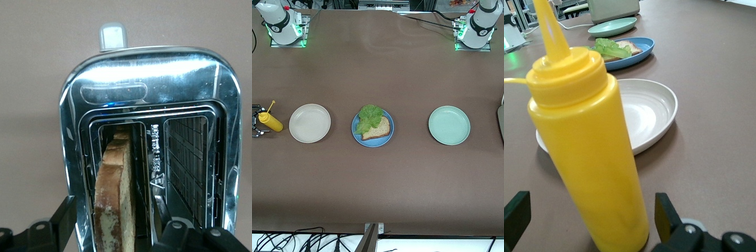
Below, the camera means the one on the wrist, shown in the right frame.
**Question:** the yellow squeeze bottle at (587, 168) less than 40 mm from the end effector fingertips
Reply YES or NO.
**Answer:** NO

